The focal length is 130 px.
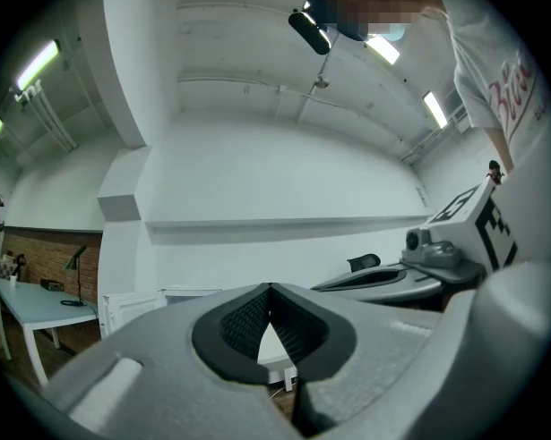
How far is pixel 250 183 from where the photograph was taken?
1132 mm

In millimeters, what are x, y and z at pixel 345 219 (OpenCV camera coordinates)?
(754, -3, 1361)

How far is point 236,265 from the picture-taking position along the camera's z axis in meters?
1.01

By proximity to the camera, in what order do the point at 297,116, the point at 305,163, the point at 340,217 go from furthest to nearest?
1. the point at 297,116
2. the point at 305,163
3. the point at 340,217

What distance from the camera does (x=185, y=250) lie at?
93.3 cm

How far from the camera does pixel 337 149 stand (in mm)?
1763

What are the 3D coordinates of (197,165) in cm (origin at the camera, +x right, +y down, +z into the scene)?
(-70.8, -50.1, 106.3)

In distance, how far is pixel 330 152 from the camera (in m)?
1.67

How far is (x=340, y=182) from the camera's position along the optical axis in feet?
4.83

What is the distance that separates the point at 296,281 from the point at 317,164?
1.30 m

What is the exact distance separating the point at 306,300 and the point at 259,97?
2151 millimetres

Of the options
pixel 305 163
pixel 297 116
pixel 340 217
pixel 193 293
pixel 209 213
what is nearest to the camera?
pixel 193 293

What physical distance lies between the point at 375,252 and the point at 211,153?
7.145ft

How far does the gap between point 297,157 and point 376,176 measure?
147.1 centimetres

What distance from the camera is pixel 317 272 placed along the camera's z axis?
3.828 feet

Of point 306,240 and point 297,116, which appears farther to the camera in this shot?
point 297,116

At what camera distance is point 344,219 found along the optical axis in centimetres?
135.7

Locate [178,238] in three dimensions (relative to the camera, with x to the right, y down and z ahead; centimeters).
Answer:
(-78.9, 15.4, 95.0)

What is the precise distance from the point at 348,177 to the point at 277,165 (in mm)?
969

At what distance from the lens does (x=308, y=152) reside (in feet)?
5.03

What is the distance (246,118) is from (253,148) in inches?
25.32

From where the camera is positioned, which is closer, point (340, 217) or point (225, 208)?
point (225, 208)

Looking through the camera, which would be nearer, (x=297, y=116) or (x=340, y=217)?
(x=340, y=217)
